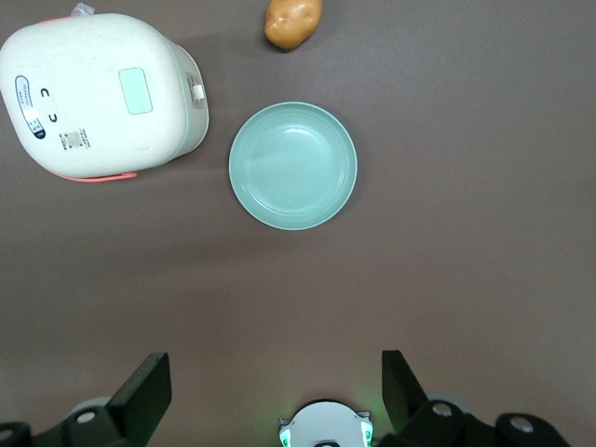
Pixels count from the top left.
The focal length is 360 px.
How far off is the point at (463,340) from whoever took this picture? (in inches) 26.4 in
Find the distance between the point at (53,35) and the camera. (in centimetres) 35.5 cm
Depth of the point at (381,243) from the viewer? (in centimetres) 61.4 cm
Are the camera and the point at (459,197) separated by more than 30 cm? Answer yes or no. yes
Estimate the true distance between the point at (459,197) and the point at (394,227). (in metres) 0.116 m
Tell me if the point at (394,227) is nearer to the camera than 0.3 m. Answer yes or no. no
